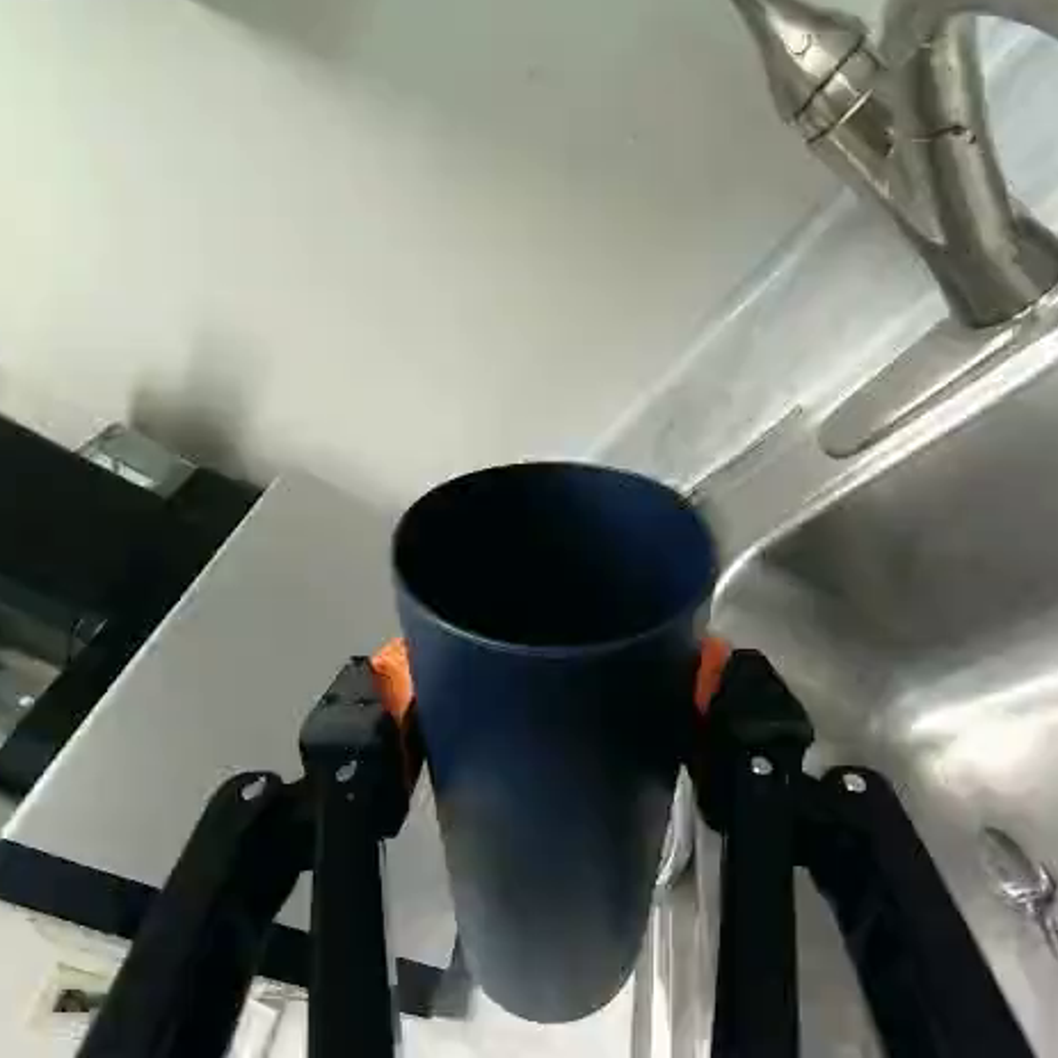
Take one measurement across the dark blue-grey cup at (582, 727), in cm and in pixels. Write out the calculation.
Real size ≈ 16.4 cm
Endpoints: (536, 465), (627, 976)
Size in the image = √((627 − 536)² + (976 − 465)²) = 519 px
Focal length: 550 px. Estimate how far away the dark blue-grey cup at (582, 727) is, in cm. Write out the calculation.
Depth = focal length × real size / size in the image = 550 × 16.4 / 519 = 17.4 cm
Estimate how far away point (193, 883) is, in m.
0.099
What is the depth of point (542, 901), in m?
0.143
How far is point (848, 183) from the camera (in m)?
0.281
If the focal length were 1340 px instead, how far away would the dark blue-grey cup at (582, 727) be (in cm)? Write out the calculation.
Depth = focal length × real size / size in the image = 1340 × 16.4 / 519 = 42.3 cm
